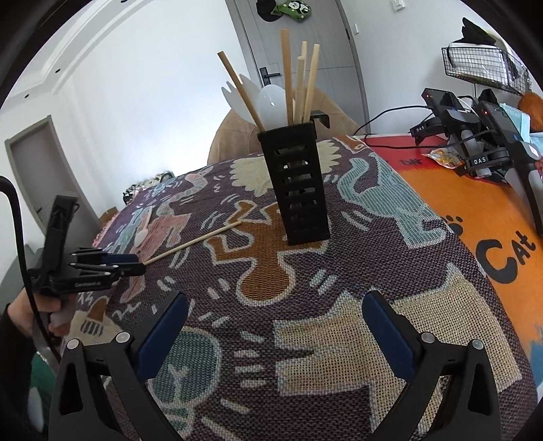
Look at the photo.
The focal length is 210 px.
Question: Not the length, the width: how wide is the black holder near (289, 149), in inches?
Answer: 1.7 in

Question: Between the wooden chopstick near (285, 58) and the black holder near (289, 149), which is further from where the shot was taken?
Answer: the black holder

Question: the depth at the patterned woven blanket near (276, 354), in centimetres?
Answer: 13.7 cm

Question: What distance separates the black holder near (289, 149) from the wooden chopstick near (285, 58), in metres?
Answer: 0.076 m

